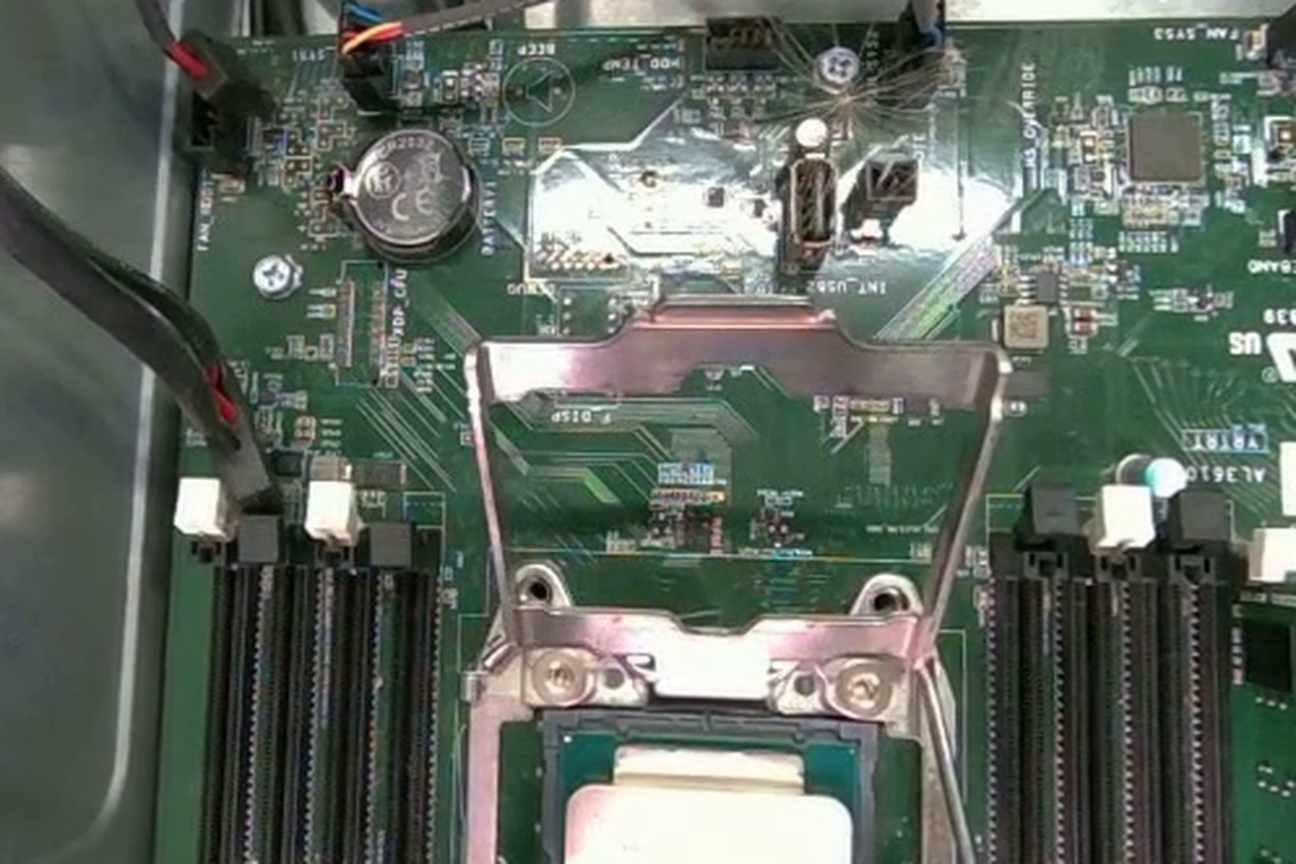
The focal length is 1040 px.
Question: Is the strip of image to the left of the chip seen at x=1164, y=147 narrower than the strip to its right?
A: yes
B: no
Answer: B

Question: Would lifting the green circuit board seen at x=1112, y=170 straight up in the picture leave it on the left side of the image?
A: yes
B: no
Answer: B

